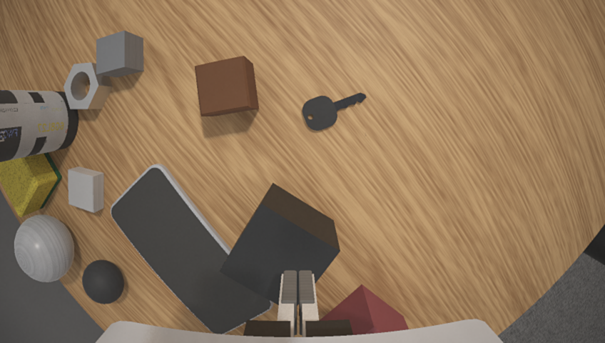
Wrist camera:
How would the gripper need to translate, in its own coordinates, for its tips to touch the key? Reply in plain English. Roughly 2.1 centimetres to the right, 9.3 centimetres up and 7.7 centimetres forward.
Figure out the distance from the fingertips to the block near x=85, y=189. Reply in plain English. The fingertips are 20.2 centimetres from the block near x=85, y=189.
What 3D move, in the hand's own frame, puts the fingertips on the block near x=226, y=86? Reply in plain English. Looks like 4.5 centimetres to the left, 10.7 centimetres up and 4.9 centimetres forward.
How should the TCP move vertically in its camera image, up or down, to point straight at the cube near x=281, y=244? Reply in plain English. Up, in its own frame.
